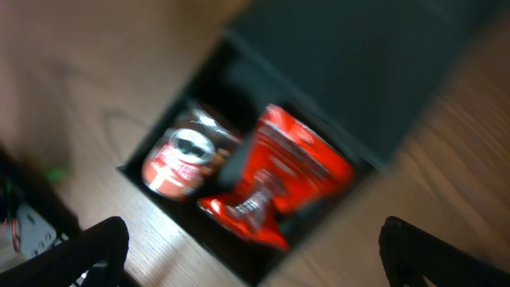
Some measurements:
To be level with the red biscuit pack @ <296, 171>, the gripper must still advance 17 cm.
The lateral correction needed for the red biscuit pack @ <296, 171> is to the right.
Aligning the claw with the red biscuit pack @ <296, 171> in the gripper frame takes 5 cm right and 8 cm down.
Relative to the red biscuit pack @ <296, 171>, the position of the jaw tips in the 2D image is lower.
